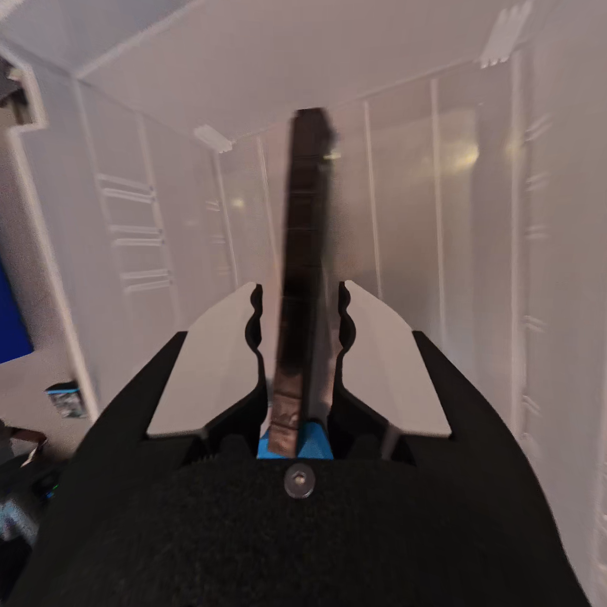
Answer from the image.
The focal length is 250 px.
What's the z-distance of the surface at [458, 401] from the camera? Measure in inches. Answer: 2.7 in
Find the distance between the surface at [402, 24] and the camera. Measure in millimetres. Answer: 102 mm
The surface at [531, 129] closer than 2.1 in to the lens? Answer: no
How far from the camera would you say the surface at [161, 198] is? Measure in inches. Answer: 5.8 in
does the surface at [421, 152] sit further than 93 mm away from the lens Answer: yes
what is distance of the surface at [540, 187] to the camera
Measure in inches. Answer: 4.9 in
